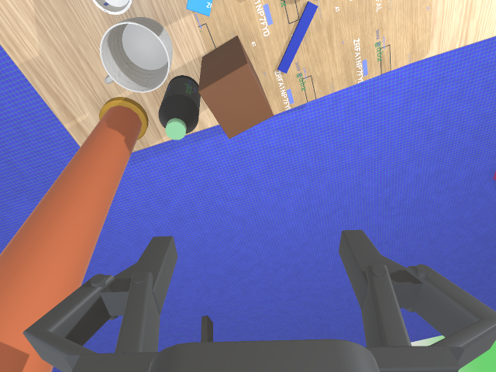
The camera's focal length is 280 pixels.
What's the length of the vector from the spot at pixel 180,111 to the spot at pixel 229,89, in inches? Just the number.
3.9
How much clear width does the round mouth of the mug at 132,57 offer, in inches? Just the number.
3.7
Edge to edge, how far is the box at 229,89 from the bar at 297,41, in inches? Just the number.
1.6
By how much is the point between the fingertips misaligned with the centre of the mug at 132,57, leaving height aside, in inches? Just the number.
5.3
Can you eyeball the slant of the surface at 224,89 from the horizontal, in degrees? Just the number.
0
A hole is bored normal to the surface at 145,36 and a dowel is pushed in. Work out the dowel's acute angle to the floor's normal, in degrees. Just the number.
0
